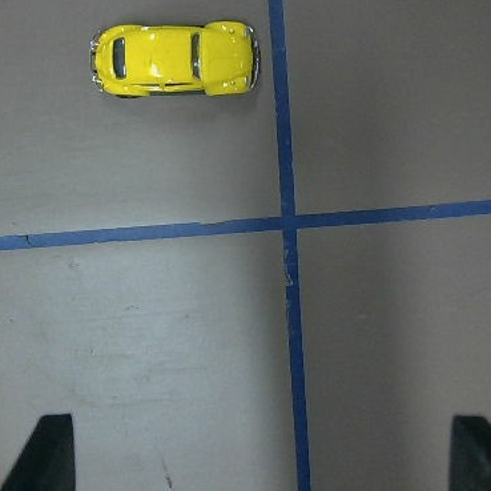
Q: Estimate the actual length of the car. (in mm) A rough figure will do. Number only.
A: 113
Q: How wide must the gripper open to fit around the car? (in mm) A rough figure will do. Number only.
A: 43
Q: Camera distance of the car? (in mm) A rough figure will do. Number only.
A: 399
